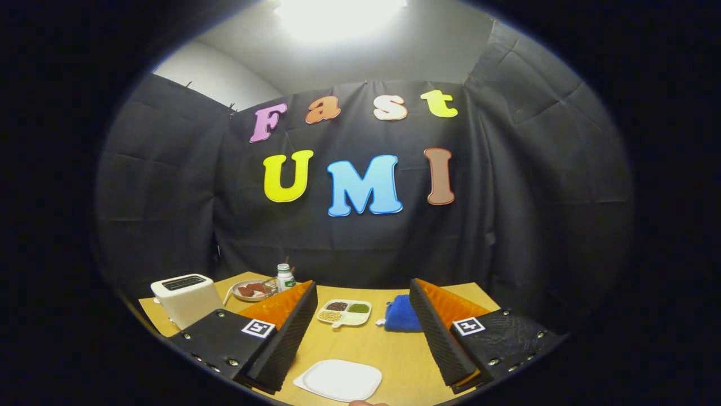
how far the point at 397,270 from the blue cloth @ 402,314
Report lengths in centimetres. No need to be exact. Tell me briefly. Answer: About 38 cm apart.
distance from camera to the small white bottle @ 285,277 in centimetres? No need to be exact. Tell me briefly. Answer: Roughly 49 cm from the viewpoint.
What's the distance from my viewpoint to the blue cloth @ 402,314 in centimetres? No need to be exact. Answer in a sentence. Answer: It's roughly 40 cm from the lens.
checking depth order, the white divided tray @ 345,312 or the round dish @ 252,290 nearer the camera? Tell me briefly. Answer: The white divided tray.
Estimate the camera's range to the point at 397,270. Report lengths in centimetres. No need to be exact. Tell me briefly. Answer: 78 cm from the camera.
